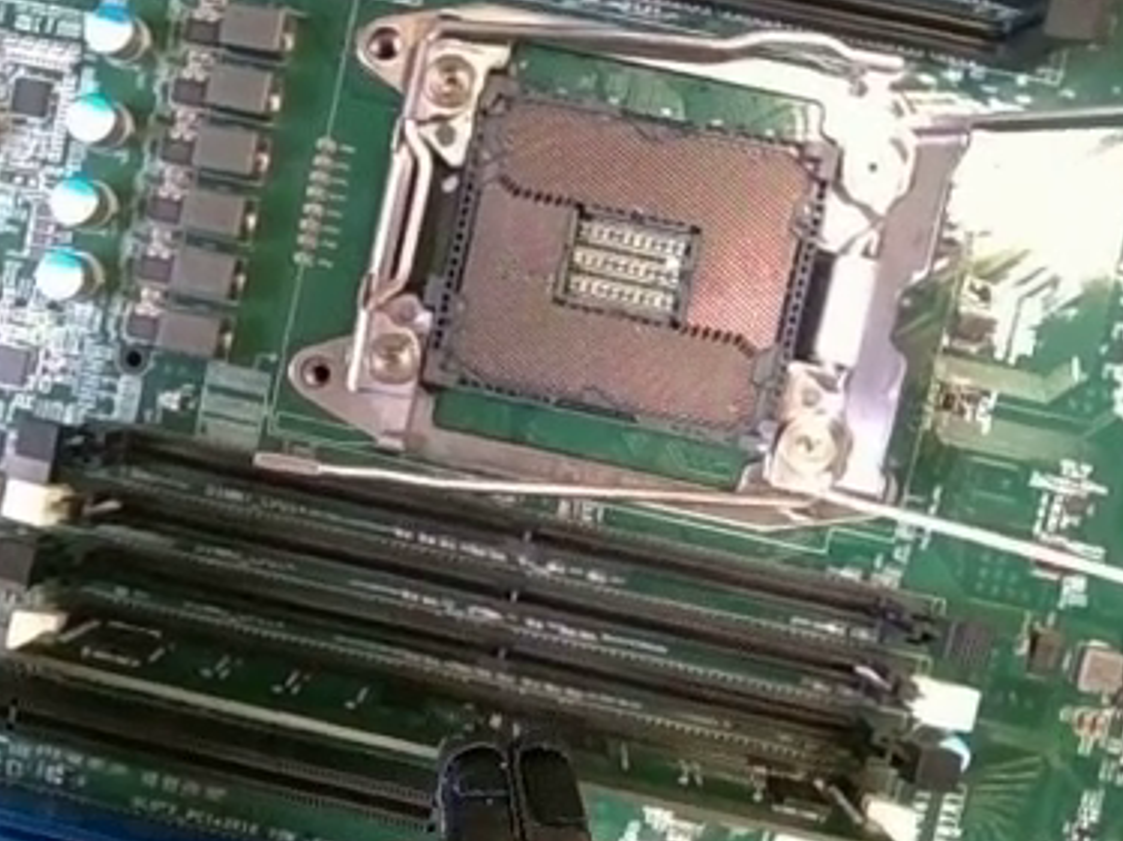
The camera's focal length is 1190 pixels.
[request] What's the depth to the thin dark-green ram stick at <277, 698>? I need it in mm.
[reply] 188
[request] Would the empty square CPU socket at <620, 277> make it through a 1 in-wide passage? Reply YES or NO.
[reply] NO.
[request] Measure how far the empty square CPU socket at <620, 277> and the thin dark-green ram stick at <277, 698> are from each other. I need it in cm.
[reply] 8.8
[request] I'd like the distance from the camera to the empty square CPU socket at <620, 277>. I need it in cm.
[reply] 19.7
